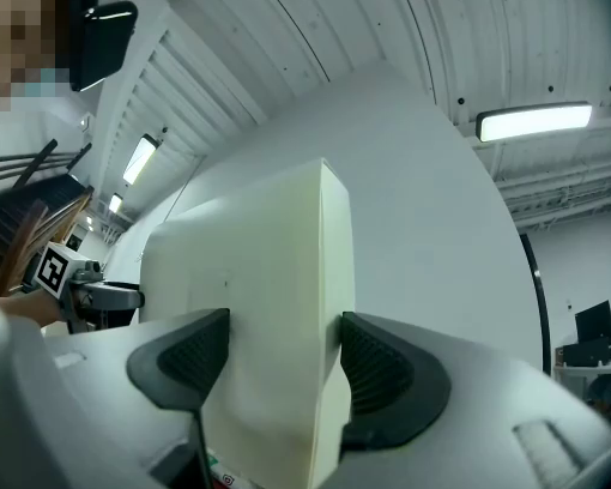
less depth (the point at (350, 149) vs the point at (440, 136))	point at (440, 136)
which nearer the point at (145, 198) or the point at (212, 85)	point at (212, 85)
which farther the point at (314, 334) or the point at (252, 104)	point at (252, 104)
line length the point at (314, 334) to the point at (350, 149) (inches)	24.7
